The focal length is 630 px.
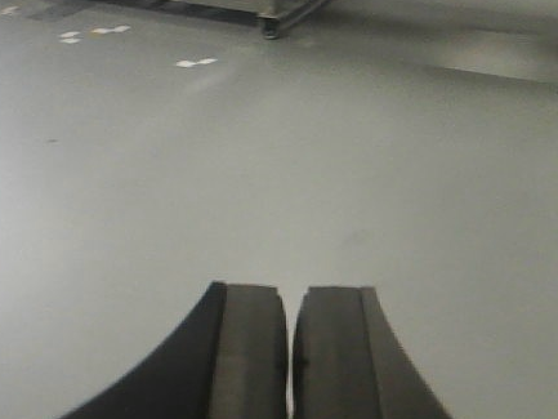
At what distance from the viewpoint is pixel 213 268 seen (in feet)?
4.851

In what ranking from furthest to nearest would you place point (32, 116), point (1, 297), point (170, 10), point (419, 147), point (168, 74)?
point (170, 10), point (168, 74), point (32, 116), point (419, 147), point (1, 297)

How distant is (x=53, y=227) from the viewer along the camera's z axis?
1.634 meters

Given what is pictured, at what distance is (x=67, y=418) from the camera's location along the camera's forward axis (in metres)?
0.085

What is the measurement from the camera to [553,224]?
1.594 metres

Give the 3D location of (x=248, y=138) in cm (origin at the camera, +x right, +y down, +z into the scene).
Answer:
(-9.7, -22.6, 200.8)

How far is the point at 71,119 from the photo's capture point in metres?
2.145

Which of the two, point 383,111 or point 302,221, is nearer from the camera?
point 302,221

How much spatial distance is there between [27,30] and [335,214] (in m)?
1.981

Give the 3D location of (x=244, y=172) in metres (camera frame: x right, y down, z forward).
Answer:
(-0.100, -0.109, 1.832)

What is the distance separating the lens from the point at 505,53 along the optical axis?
2.497 metres

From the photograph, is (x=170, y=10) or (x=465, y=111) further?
(x=170, y=10)

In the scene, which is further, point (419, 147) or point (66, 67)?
point (66, 67)

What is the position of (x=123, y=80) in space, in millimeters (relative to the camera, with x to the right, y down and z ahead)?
(-595, -494, 2414)

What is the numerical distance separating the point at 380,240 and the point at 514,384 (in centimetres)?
47.1

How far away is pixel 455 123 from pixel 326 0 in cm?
128.0

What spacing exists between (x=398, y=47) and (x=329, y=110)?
25.47 inches

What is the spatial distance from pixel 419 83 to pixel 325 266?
1102 mm

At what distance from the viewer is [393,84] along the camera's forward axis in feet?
7.578

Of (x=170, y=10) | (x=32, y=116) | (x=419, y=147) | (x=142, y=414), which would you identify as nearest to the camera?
(x=142, y=414)

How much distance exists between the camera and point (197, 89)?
2.327 meters

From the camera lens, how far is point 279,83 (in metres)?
2.353

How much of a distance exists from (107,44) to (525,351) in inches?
84.88
